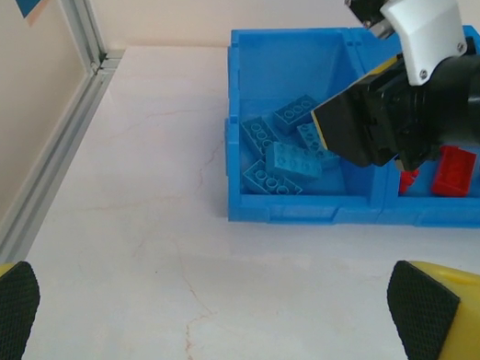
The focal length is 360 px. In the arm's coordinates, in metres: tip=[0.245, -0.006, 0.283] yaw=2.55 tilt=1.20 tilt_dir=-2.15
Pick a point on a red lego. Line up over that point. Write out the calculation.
Red lego: at (453, 178)
Going straight down, the gripper lands: below the image
Gap right in the image ≈ 0.265 m
Gap up in the image ≈ 0.212 m
Image right, in the arm's axes = (cos(yaw), sin(yaw)) = (cos(2.55), sin(2.55)) = (-0.830, 0.558)
Image up, in the arm's axes = (-sin(yaw), cos(yaw)) = (-0.558, -0.830)
Move = gap right × image right + gap up × image up = 0.265 × (-0.830, 0.558) + 0.212 × (-0.558, -0.830) = (-0.338, -0.028) m
Target = tip + move = (0.245, -0.006) + (-0.338, -0.028) = (-0.093, -0.034) m
Length of the move = √((-0.338)² + (-0.028)²) = 0.339 m
Already lined up (within 0.02 m)? 0.339 ≥ 0.02, so no
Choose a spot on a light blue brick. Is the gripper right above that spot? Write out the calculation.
Light blue brick: at (295, 113)
Going straight down, the gripper lands: below the image
Gap right in the image ≈ 0.106 m
Gap up in the image ≈ 0.328 m
Image right, in the arm's axes = (cos(yaw), sin(yaw)) = (cos(2.55), sin(2.55)) = (-0.830, 0.558)
Image up, in the arm's axes = (-sin(yaw), cos(yaw)) = (-0.558, -0.830)
Move = gap right × image right + gap up × image up = 0.106 × (-0.830, 0.558) + 0.328 × (-0.558, -0.830) = (-0.271, -0.213) m
Target = tip + move = (0.245, -0.006) + (-0.271, -0.213) = (-0.026, -0.219) m
Length of the move = √((-0.271)² + (-0.213)²) = 0.345 m
Lined up (within 0.02 m)? 0.345 ≥ 0.02, so no
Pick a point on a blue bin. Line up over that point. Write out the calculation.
Blue bin: at (275, 65)
Going straight down, the gripper lands: below the image
Gap right in the image ≈ 0.083 m
Gap up in the image ≈ 0.384 m
Image right, in the arm's axes = (cos(yaw), sin(yaw)) = (cos(2.55), sin(2.55)) = (-0.830, 0.558)
Image up, in the arm's axes = (-sin(yaw), cos(yaw)) = (-0.558, -0.830)
Move = gap right × image right + gap up × image up = 0.083 × (-0.830, 0.558) + 0.384 × (-0.558, -0.830) = (-0.283, -0.272) m
Target = tip + move = (0.245, -0.006) + (-0.283, -0.272) = (-0.038, -0.278) m
Length of the move = √((-0.283)² + (-0.272)²) = 0.393 m
Already lined up (within 0.02 m)? 0.393 ≥ 0.02, so no
